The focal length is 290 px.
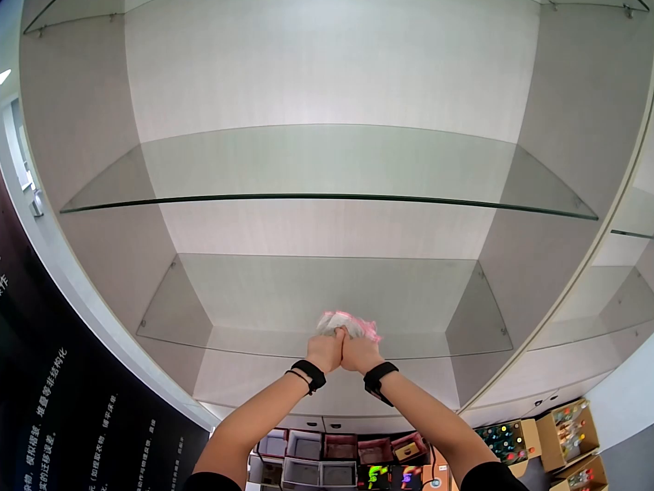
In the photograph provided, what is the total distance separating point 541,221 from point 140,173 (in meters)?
0.98

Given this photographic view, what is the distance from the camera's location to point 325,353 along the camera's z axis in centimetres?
49.8

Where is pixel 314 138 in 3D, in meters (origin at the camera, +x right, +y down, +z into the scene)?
(-0.032, -0.238, 0.600)

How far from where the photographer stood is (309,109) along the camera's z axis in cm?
56.0

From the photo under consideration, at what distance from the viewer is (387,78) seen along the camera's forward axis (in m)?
0.53

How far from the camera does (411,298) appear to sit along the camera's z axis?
977mm

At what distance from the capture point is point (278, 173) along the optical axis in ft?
2.13

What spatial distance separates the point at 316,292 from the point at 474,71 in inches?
32.25

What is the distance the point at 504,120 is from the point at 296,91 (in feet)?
1.59

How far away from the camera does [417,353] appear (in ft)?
4.00

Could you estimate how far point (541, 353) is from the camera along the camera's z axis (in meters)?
1.00

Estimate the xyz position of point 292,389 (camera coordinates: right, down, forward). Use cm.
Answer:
(-5.9, 22.4, 40.4)

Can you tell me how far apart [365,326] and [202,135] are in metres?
0.59

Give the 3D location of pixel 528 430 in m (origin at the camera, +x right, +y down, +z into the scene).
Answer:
(1.028, 0.978, 0.969)

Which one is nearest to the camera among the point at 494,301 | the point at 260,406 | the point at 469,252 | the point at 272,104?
the point at 260,406

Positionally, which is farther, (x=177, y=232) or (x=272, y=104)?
(x=177, y=232)

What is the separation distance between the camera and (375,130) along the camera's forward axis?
0.58 m

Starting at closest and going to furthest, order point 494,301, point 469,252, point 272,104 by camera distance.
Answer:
point 272,104 → point 494,301 → point 469,252

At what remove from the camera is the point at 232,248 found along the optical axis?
834mm

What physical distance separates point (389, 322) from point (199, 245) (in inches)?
29.62

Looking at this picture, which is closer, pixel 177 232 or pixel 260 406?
pixel 260 406

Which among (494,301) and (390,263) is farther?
(390,263)

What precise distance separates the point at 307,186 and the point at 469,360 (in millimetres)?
767
